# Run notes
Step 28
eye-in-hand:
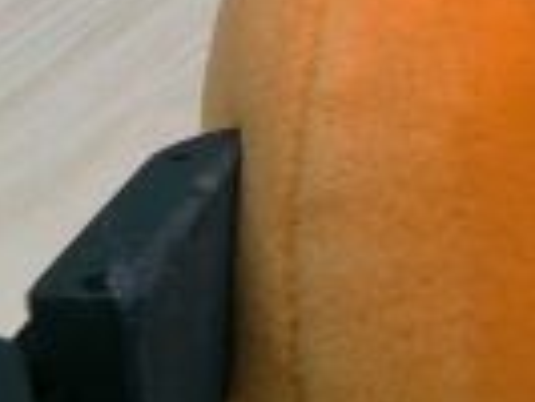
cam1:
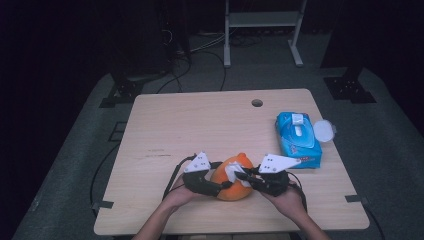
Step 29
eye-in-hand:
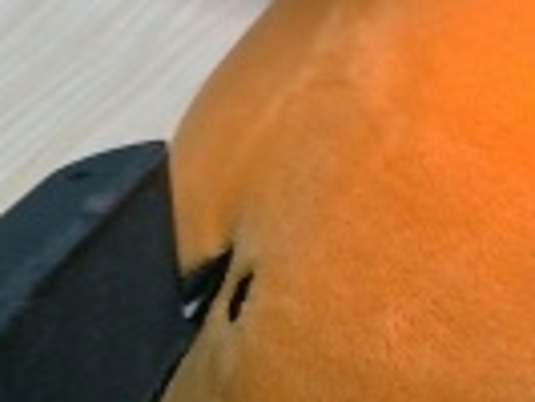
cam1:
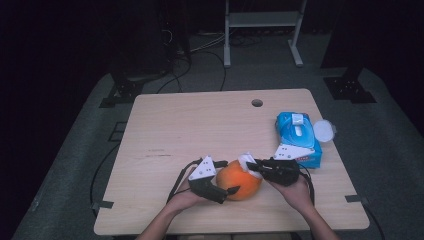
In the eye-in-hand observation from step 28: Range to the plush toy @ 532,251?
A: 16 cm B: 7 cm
B
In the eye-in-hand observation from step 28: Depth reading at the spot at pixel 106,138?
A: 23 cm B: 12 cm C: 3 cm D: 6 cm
A
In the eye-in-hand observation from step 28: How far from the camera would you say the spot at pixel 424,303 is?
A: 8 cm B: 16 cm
A
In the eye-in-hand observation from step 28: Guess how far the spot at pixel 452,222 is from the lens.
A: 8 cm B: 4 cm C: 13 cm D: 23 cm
A
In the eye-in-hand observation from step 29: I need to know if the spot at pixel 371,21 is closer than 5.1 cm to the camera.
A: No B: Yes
A
